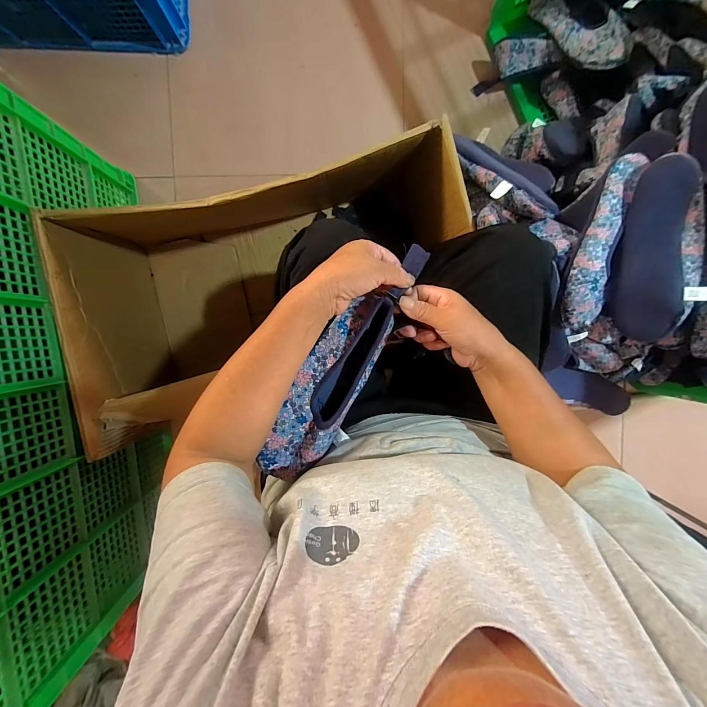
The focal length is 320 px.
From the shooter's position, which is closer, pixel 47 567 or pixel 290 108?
pixel 47 567

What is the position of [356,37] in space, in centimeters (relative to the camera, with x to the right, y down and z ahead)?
(0.5, -78.5, 78.7)

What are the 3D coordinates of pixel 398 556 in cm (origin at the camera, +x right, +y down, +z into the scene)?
(3.3, 15.0, 23.3)

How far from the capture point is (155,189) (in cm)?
80.6

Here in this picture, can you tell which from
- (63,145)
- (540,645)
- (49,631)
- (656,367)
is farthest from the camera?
(656,367)

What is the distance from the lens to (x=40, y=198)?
555mm

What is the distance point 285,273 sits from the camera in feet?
1.473

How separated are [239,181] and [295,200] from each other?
0.630 feet

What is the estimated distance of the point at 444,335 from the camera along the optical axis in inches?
14.08

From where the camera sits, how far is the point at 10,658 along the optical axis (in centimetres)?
44.1

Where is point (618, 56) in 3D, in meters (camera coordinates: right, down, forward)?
(0.543, -0.608, 0.651)

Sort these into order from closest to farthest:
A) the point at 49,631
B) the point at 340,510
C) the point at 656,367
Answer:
the point at 340,510, the point at 49,631, the point at 656,367

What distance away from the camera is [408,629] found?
0.188 meters

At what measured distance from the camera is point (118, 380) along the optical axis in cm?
64.8

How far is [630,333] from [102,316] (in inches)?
38.80

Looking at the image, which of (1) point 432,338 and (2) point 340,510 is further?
(1) point 432,338

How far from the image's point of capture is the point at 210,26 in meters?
0.787

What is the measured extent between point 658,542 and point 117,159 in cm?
130.3

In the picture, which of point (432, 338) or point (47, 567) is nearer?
point (432, 338)

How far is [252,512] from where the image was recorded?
0.286 m

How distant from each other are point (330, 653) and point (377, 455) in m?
0.196

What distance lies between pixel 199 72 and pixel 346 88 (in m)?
0.376

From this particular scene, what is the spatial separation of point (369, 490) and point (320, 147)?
35.23 inches
